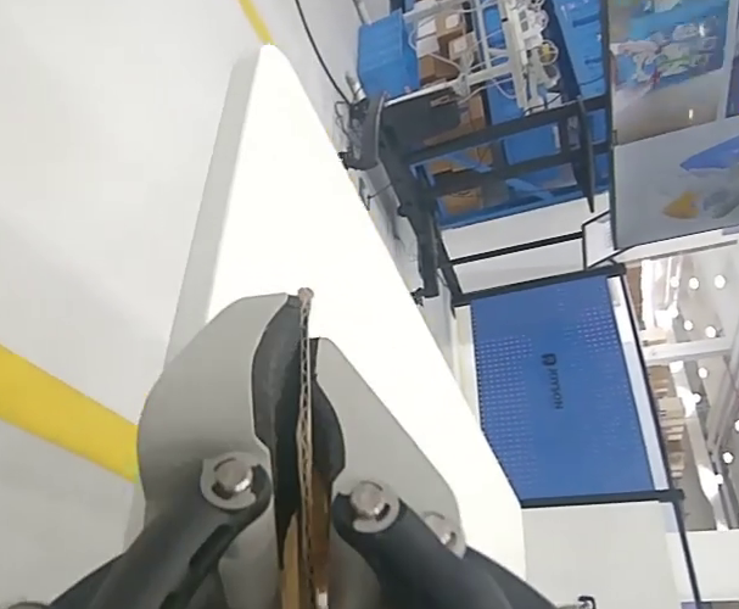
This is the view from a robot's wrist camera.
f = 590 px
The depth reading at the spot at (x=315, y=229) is 312 millimetres.
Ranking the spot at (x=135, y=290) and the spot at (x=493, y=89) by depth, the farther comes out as the spot at (x=493, y=89).
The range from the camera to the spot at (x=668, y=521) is 3210 millimetres.
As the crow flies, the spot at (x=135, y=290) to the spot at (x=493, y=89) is 2400 millimetres.
